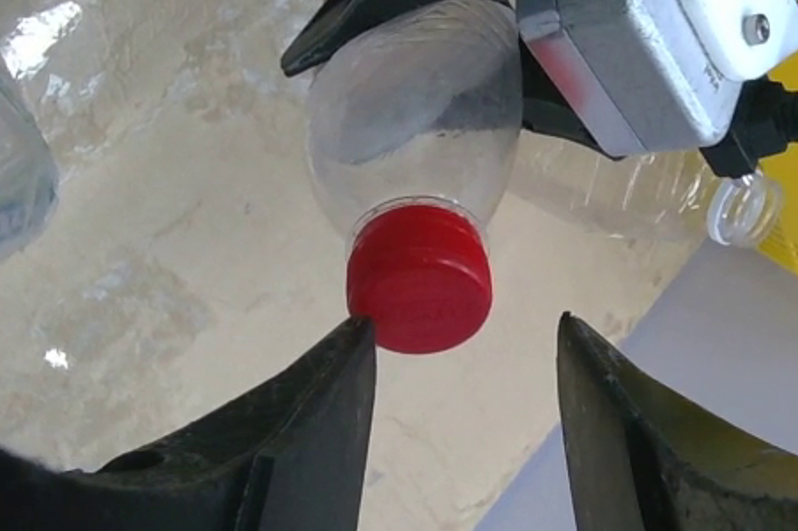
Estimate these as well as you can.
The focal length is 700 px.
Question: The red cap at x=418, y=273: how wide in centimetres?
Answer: 3.0 cm.

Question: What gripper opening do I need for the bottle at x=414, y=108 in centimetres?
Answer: 5.3 cm.

